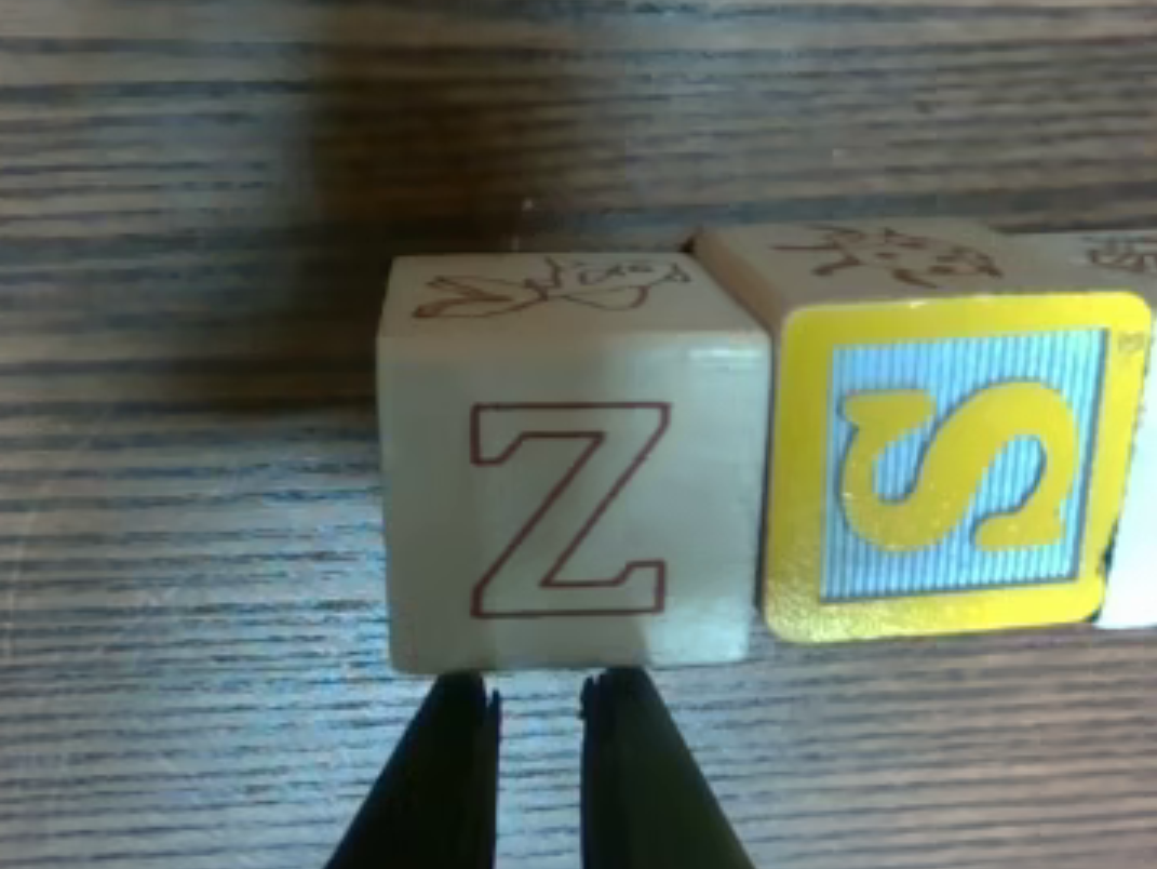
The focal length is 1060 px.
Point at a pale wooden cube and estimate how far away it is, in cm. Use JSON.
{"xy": [575, 364], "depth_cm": 7.7}
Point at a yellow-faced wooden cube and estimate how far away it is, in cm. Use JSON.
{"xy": [957, 361], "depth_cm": 8.0}
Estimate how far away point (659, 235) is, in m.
0.11
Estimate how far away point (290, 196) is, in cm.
10.4
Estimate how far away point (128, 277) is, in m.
0.10
